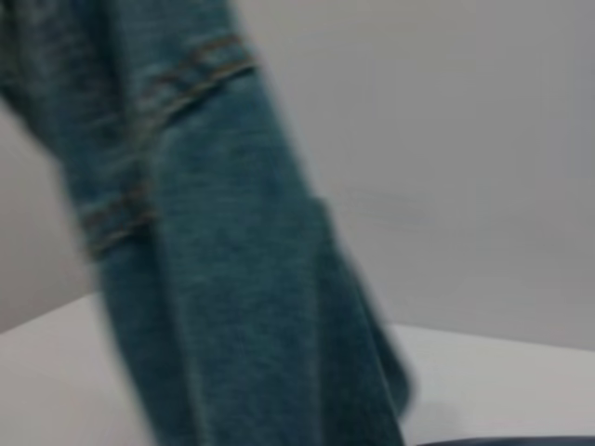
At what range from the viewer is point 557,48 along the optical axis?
1.005 feet

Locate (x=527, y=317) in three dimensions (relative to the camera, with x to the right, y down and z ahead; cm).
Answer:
(15.2, 6.3, 38.5)

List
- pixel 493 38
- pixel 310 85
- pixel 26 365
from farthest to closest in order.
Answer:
pixel 26 365
pixel 310 85
pixel 493 38

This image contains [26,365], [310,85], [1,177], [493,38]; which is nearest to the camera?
[493,38]

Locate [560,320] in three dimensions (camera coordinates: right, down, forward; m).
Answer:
(0.168, 0.063, 0.372)

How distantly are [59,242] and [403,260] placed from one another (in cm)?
44.4

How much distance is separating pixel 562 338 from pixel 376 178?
6.43 inches

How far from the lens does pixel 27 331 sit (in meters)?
0.620

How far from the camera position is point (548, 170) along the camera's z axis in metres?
0.334

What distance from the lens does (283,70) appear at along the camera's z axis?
40.2 cm

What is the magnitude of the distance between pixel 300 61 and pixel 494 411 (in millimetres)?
256

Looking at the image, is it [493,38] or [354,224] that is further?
[354,224]

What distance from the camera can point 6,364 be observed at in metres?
0.541

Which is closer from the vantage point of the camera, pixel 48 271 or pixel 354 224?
pixel 354 224

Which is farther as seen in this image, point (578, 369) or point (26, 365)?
point (26, 365)

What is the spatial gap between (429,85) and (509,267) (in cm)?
13.1

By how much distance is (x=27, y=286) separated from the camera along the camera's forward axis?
27.64 inches

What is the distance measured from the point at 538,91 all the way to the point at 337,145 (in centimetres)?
13.9

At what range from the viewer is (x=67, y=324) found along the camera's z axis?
2.015 feet

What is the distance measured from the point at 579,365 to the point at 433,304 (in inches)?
4.09

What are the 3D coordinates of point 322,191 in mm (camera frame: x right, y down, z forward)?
(14, -25, 430)

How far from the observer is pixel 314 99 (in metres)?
0.398

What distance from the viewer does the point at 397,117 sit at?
370mm
